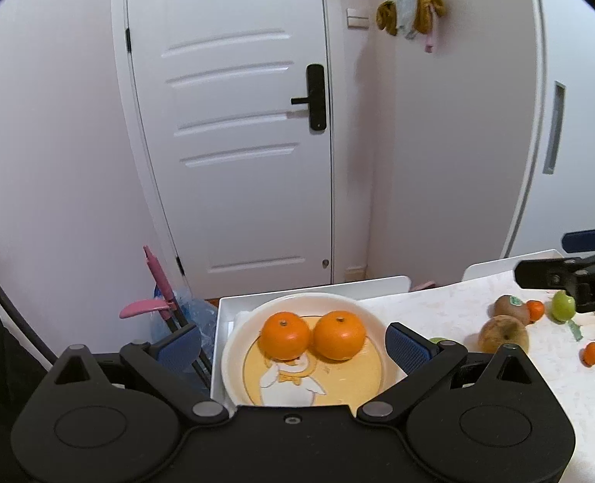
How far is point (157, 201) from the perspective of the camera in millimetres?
1161

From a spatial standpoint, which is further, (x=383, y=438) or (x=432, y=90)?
(x=432, y=90)

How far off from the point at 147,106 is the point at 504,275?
4.127 ft

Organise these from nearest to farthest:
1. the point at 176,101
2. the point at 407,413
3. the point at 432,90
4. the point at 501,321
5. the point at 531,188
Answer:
1. the point at 407,413
2. the point at 501,321
3. the point at 531,188
4. the point at 432,90
5. the point at 176,101

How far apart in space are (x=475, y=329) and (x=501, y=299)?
0.064 metres

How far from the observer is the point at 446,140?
0.659 metres

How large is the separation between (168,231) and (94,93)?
72.3cm

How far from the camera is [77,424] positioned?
41mm

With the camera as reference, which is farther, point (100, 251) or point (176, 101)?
point (176, 101)

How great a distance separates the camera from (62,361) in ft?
0.217

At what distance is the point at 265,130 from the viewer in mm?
1086

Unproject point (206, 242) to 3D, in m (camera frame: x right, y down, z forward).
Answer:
(-0.429, 0.002, 1.313)

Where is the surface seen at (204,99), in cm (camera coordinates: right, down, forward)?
(-35.5, -56.0, 98.7)

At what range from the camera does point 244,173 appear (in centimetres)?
116.9

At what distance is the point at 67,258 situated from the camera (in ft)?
1.904

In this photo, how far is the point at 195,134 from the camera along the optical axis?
1.053 m

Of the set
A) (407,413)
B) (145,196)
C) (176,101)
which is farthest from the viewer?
(145,196)

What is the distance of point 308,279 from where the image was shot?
4.971 ft

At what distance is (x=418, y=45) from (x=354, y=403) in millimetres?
894

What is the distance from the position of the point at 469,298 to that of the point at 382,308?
15.2 centimetres

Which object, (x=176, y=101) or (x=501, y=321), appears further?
(x=176, y=101)

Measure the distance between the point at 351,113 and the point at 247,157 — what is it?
462 mm

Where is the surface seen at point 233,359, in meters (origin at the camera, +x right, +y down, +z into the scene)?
(-0.073, 0.133, 0.302)
